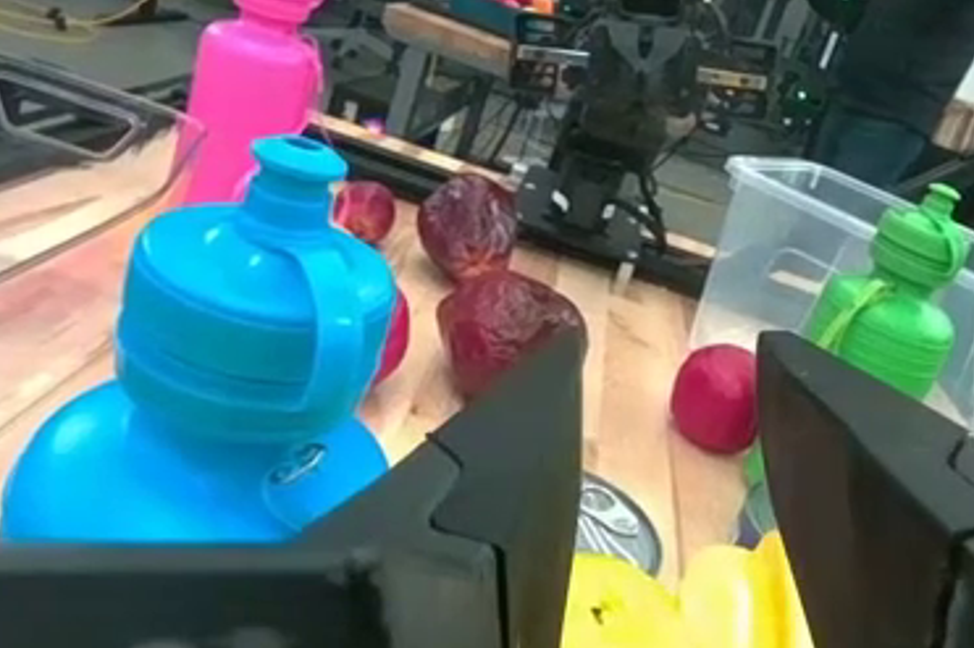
how much do i slide the jaws over and up or down so they're lined up on the bottle at (242,394)
Roughly is fine. left 69 millimetres / down 19 millimetres
How much distance separates the camera from the bottle at (242,394)? Roughly is fine. 140 millimetres
